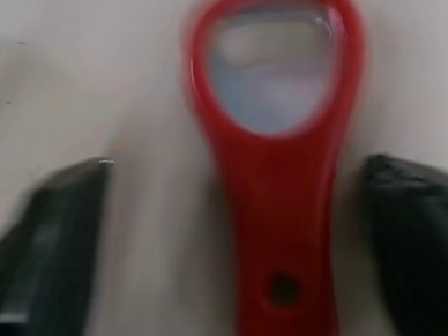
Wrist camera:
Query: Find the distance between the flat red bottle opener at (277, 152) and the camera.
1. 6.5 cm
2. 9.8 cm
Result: 2
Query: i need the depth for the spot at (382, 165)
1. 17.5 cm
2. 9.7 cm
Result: 2
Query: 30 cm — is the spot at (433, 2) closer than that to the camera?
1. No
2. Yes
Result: 2
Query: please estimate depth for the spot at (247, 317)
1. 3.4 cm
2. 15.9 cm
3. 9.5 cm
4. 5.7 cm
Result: 3
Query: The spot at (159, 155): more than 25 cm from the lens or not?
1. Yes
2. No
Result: 2
